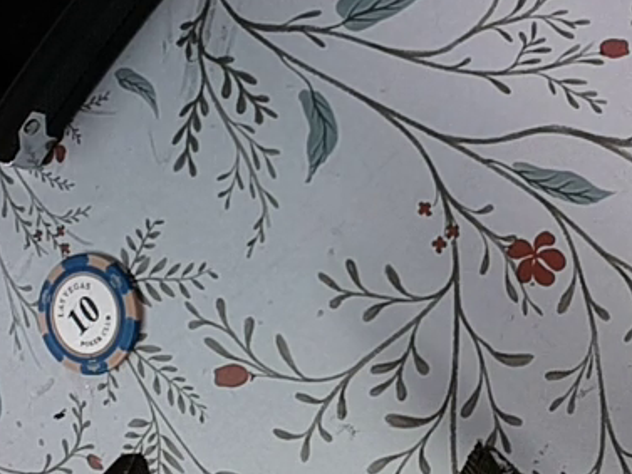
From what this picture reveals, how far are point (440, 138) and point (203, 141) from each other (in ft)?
0.236

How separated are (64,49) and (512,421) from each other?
6.79 inches

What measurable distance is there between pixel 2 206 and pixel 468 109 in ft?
0.541

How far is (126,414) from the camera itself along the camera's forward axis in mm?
172

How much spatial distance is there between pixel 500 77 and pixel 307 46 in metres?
0.060

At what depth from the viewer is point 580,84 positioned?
0.497ft

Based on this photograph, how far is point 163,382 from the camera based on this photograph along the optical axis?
0.170m

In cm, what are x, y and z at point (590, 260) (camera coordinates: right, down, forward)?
(7.7, 0.8, 14.8)

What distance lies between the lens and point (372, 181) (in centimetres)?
16.2

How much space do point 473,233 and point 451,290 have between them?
0.055ft

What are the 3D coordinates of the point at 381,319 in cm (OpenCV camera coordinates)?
(1.8, 2.3, 15.9)

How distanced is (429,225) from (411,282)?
1.7 centimetres

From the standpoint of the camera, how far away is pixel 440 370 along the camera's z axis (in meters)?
0.154

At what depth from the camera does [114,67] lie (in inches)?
7.22

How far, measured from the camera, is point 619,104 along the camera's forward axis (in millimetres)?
149

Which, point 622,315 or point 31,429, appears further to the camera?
point 31,429

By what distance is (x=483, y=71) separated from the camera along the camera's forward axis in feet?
0.518

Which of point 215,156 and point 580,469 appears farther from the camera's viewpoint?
point 215,156

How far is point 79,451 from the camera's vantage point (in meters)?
0.175

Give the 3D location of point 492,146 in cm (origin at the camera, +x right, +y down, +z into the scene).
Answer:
(5.0, -2.5, 15.6)

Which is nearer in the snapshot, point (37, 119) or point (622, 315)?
point (622, 315)
